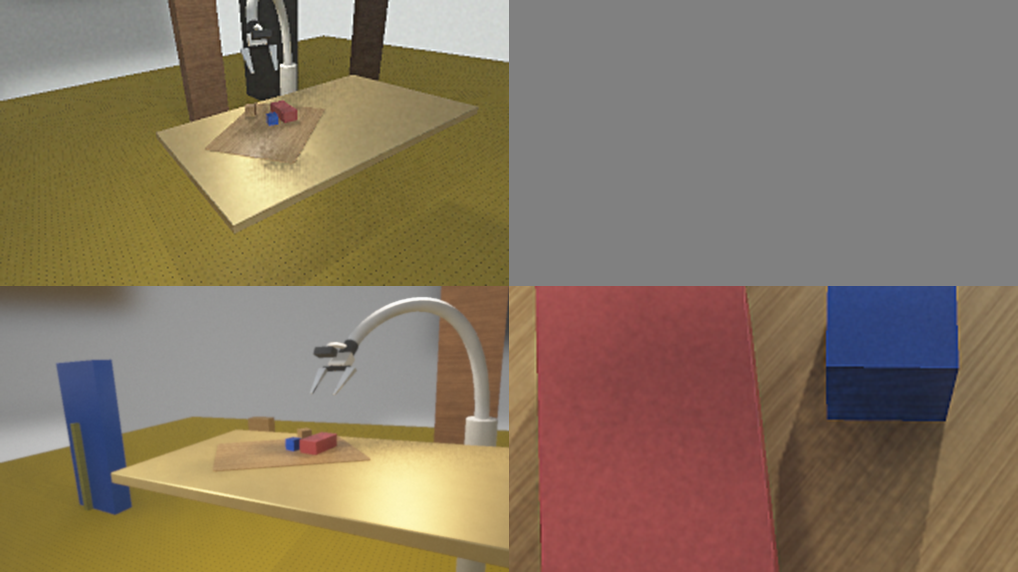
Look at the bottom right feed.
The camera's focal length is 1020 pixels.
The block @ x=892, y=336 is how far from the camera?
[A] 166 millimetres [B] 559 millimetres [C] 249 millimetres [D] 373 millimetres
C
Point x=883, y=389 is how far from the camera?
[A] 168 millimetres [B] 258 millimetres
B
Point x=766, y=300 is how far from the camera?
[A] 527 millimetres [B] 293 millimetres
B
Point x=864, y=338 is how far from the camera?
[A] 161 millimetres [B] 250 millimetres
B
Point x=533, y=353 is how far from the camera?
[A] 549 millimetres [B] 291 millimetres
B
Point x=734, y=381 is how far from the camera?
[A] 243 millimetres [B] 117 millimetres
A
